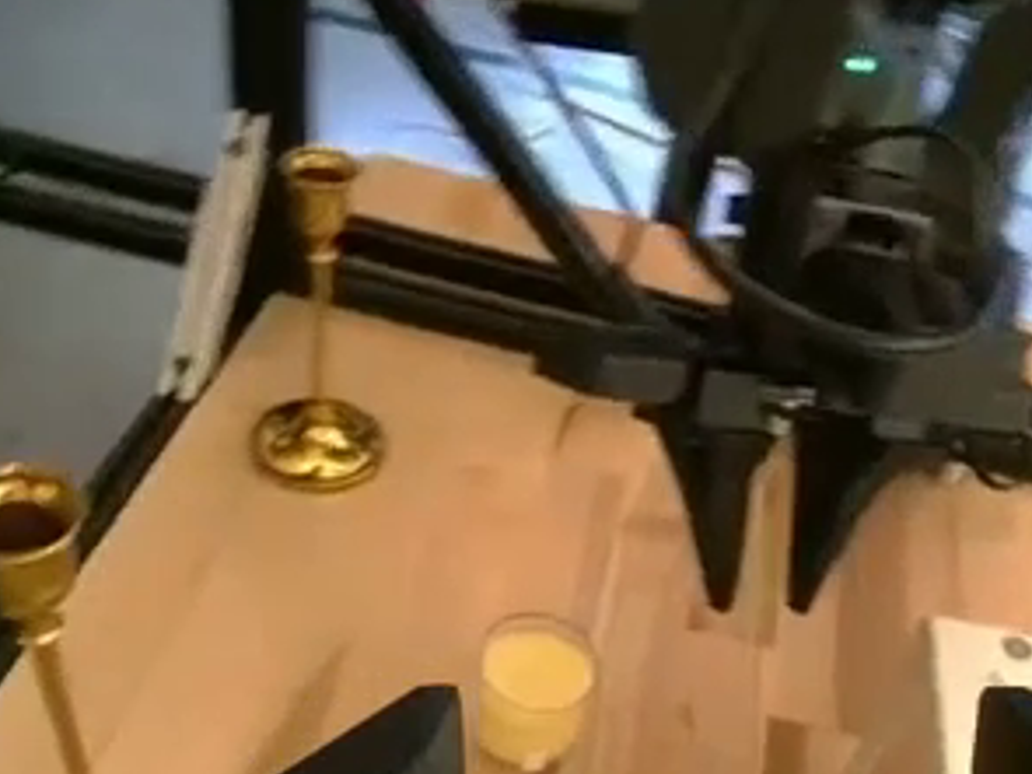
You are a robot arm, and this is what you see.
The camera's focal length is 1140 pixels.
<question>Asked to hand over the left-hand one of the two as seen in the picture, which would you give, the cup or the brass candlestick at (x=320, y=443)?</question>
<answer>the brass candlestick</answer>
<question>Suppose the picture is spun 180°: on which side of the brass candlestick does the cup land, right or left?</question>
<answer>left</answer>
